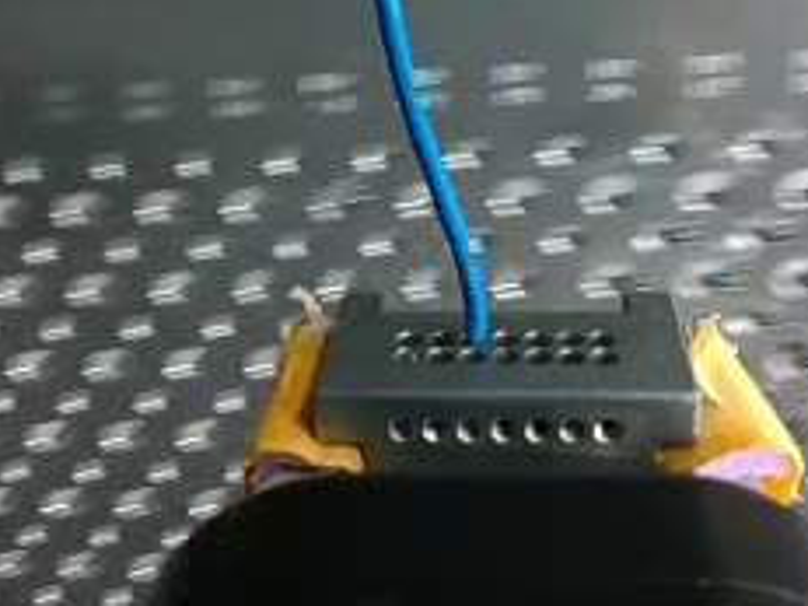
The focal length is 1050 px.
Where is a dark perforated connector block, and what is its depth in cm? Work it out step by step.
Pixel: (571, 397)
Opposite edges: (320, 383), (694, 383)
Size in pixels = 694 − 320 = 374 px
Real size ≈ 4.0 cm
Distance from the camera = focal length × real size / size in pixels = 1050 × 4.0 / 374 = 11.2 cm
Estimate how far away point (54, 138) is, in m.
0.234
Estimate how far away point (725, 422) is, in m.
0.115
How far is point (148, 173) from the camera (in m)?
0.234
